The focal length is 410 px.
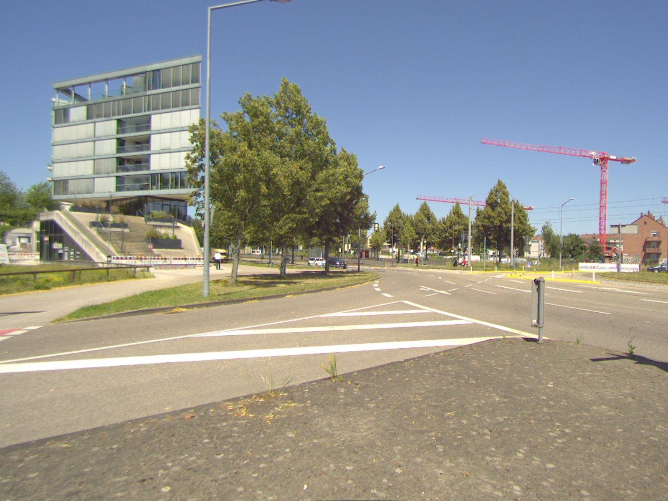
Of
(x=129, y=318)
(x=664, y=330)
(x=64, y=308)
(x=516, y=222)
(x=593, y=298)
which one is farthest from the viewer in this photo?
(x=516, y=222)

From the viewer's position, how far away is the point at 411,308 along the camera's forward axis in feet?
35.9

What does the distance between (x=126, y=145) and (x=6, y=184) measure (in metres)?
29.3

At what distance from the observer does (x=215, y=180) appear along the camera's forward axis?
62.0 feet

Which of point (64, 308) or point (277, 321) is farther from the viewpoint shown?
point (64, 308)

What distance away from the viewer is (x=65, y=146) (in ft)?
237

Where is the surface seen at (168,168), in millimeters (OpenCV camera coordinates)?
(-24481, -11768, 62851)

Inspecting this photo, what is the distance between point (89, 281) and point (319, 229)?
1405 centimetres

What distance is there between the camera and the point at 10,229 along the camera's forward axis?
76716mm

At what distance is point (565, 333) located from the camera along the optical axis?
756 centimetres

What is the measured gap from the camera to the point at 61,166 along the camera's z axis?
238 ft

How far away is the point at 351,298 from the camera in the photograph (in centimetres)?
1364

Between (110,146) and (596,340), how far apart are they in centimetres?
7562

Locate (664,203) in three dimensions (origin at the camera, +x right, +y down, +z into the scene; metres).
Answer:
(27.74, -3.80, 32.85)

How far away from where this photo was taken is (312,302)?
40.9 ft

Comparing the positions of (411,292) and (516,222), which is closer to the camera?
(411,292)

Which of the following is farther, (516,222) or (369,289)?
(516,222)

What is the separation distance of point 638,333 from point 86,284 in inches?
754

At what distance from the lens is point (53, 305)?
37.6 feet

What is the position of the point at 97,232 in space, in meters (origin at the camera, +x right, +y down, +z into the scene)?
(-27.25, -1.99, 49.37)

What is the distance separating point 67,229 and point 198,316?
162ft

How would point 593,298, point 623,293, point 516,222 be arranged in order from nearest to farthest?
point 593,298 < point 623,293 < point 516,222

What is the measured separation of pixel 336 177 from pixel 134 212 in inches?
1660
